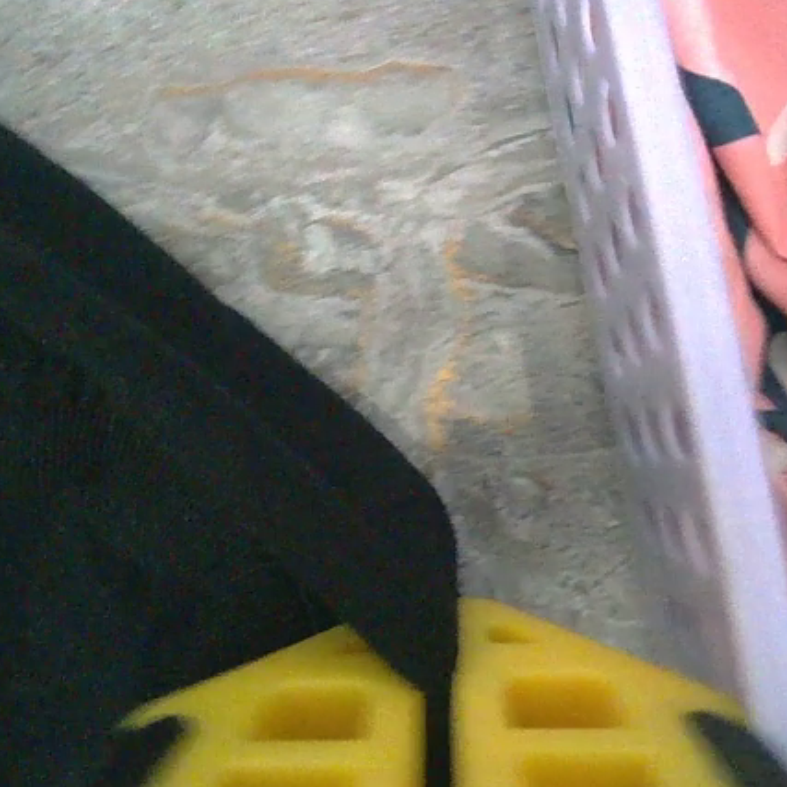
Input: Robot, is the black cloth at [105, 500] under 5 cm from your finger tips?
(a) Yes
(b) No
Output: (b) No
